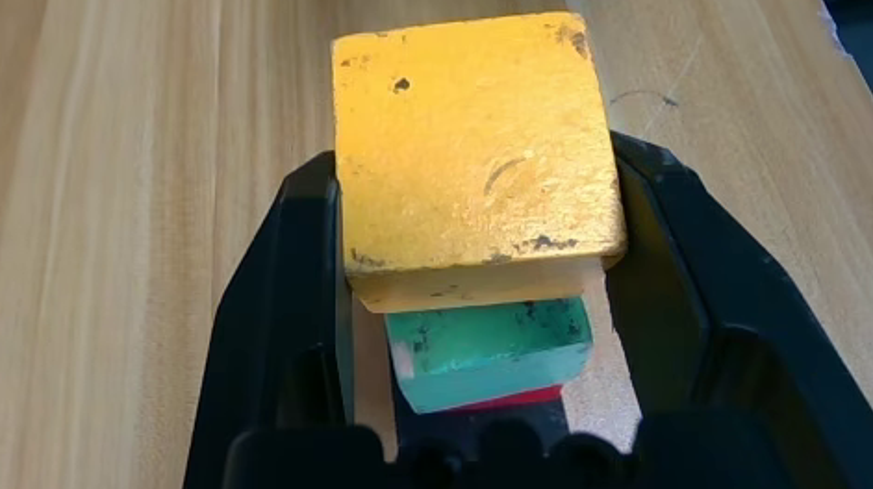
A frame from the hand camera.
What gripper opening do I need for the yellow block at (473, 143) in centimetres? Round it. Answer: 4 cm
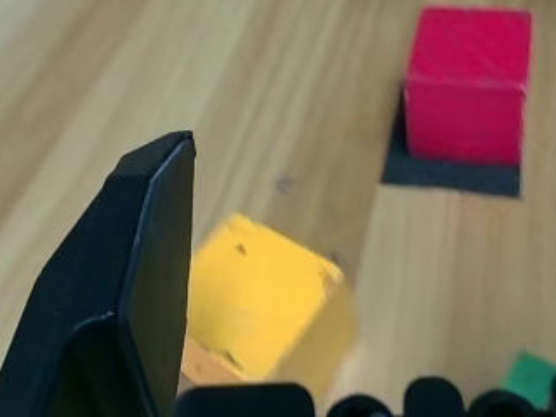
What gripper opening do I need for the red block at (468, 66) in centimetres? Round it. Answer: 4 cm
